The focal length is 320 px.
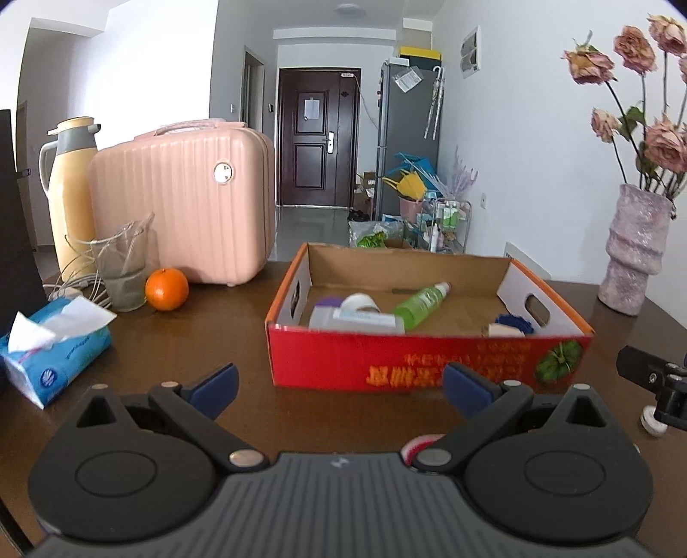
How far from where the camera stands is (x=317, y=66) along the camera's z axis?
12.344ft

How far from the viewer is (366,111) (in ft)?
13.35

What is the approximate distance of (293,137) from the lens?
14.020 feet

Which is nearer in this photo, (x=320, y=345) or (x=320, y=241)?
(x=320, y=345)

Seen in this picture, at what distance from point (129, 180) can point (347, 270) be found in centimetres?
35.9

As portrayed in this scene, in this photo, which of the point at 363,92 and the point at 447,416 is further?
the point at 363,92

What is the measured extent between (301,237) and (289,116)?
209.6 centimetres

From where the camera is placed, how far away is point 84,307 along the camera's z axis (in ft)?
0.90

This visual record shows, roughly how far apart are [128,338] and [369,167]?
4.49 meters

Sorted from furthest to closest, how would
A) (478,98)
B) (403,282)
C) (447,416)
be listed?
(478,98)
(403,282)
(447,416)

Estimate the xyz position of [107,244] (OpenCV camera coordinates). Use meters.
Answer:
(-0.325, -0.058, 0.358)

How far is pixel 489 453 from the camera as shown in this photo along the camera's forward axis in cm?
5.7

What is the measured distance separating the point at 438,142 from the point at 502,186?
144.8 cm

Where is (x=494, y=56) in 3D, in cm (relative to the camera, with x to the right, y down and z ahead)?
(87.9, -131.9, 134.1)

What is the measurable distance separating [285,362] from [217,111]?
2833 mm

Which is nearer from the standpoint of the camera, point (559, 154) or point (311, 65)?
point (559, 154)

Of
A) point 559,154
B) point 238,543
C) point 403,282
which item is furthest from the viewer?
point 559,154

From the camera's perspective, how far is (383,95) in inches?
99.11

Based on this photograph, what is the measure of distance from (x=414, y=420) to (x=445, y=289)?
244 mm

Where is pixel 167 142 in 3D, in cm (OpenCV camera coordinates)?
(-23.8, -19.7, 36.2)

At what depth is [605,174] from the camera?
2.266ft

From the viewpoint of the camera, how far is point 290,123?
13.724 ft

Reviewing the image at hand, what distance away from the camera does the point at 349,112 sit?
13.428 feet
